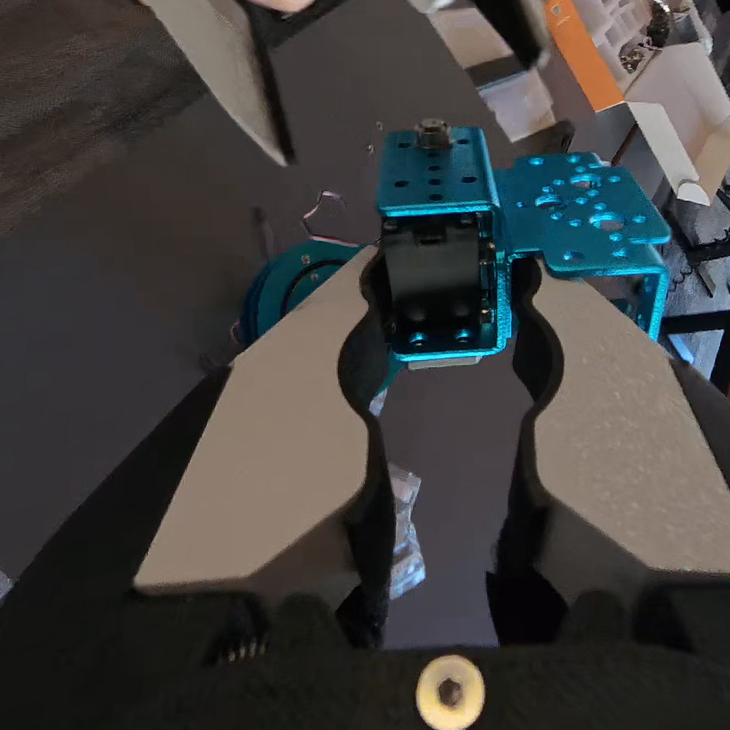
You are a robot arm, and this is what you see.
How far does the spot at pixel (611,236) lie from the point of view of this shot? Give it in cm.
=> 11.0 cm
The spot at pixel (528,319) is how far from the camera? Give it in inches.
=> 4.0 in
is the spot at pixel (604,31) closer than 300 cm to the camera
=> yep
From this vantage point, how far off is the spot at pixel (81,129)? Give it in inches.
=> 54.2 in
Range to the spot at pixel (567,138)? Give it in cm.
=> 116.3 cm
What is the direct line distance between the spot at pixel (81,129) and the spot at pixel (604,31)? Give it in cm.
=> 124.1 cm
